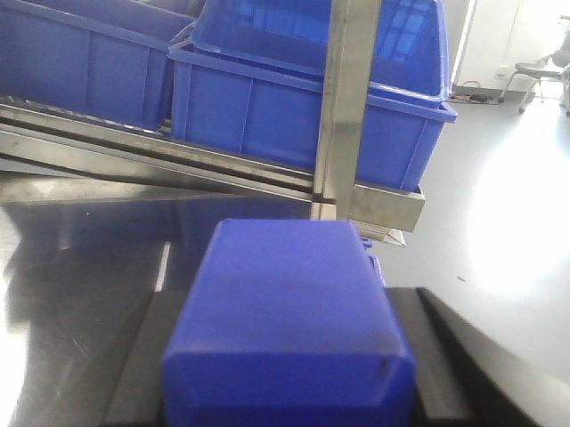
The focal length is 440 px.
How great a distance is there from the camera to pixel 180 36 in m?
0.81

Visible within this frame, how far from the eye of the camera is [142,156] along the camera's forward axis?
0.74 metres

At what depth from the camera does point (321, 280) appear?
3.53 inches

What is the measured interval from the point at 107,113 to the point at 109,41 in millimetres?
127

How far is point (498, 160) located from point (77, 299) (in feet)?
10.73

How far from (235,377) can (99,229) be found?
1.862 feet

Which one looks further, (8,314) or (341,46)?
(341,46)

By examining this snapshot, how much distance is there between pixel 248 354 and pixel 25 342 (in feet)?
1.36

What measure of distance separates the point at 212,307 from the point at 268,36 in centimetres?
97.0

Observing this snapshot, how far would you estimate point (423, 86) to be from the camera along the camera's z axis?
824mm

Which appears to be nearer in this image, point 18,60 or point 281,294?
point 281,294

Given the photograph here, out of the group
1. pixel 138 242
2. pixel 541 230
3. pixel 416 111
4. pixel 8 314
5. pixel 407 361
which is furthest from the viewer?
pixel 541 230

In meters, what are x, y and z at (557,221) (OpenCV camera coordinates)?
(1.471, 0.124, 2.394)

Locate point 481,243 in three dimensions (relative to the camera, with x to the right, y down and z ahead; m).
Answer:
(0.949, 0.215, 2.144)

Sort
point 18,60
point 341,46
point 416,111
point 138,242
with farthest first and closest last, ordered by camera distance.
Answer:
point 18,60 → point 416,111 → point 341,46 → point 138,242

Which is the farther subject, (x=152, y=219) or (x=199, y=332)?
(x=152, y=219)

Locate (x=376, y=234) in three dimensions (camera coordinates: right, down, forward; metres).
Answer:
(0.163, 0.064, 0.786)

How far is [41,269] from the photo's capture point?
0.50 metres

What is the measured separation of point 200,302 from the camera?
0.08 metres

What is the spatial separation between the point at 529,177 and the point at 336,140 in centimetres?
275.2

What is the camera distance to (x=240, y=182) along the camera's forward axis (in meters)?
0.74

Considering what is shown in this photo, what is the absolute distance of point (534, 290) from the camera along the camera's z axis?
182.6 cm

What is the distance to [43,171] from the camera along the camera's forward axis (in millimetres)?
742
